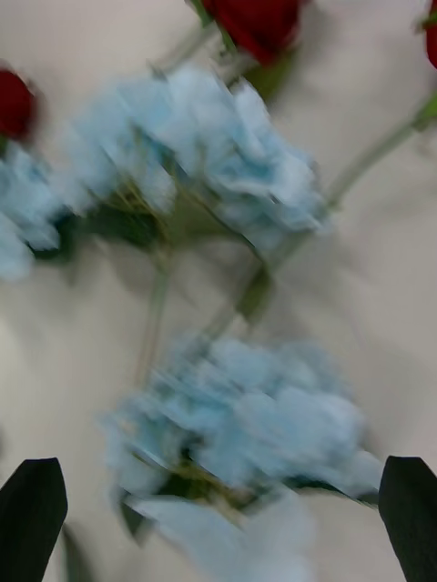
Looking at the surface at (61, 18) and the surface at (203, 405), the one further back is the surface at (61, 18).
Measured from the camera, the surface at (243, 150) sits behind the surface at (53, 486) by 9.3 centimeters.
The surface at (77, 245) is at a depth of 34.9 centimeters.
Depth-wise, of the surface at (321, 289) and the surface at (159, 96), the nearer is the surface at (159, 96).
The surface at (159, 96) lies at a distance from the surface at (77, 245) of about 20.0 centimeters.
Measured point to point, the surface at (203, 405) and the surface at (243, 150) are 14.7 centimeters apart.
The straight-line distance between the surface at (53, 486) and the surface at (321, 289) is 18.1 centimeters.
